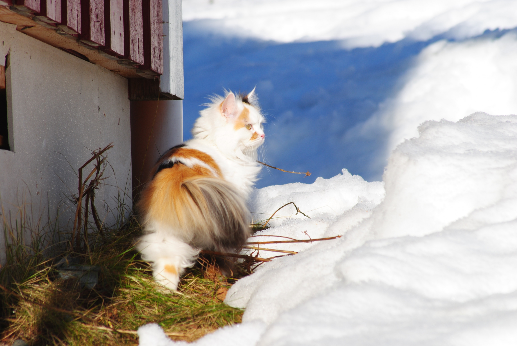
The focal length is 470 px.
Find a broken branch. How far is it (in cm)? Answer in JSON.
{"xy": [290, 241], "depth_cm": 90.7}
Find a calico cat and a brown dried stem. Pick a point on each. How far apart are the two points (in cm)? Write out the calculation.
Calico cat: pixel (203, 189), depth ~ 82.3 cm
Brown dried stem: pixel (88, 196), depth ~ 92.1 cm
Gap across the image ~ 23.9 cm
Depth gap = 92.1 - 82.3 = 9.8 cm
Distance = sqrt(gap across the image**2 + depth gap**2) = sqrt(23.9**2 + 9.8**2) = 25.8 cm
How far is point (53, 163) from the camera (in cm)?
94.4
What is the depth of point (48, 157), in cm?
92.8
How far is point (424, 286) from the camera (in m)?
0.54
